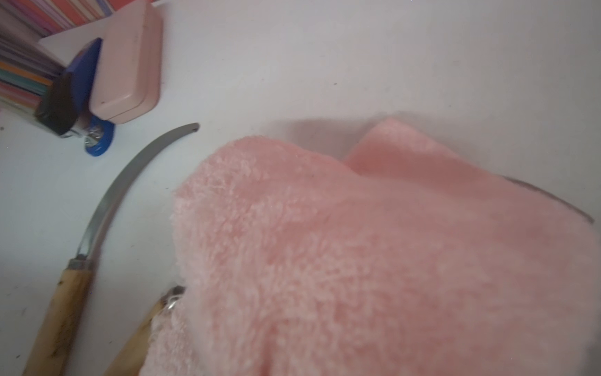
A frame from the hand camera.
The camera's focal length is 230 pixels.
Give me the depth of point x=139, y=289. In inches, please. Approx. 7.7 inches.
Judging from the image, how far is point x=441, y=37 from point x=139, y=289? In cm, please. Approx. 31.3 centimetres.
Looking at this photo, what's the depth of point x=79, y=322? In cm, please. Approx. 20.3 centimetres.
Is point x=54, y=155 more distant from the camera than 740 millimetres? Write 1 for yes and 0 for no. 0
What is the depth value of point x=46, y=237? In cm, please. Approx. 25.3 centimetres.
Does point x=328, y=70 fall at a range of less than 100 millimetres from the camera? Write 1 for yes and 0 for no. 0
